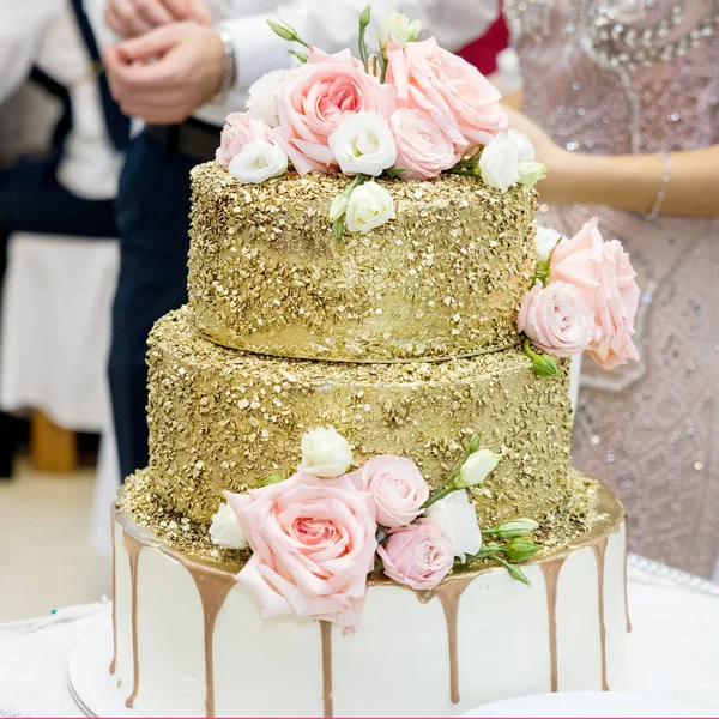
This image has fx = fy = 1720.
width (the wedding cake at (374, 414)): 26.2 centimetres.
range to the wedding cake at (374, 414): 105.6 centimetres.
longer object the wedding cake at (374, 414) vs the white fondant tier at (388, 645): The wedding cake.
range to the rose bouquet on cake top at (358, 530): 101.3 centimetres.
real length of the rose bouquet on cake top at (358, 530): 19.1 centimetres.
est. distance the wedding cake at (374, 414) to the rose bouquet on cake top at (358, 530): 8.0 centimetres.
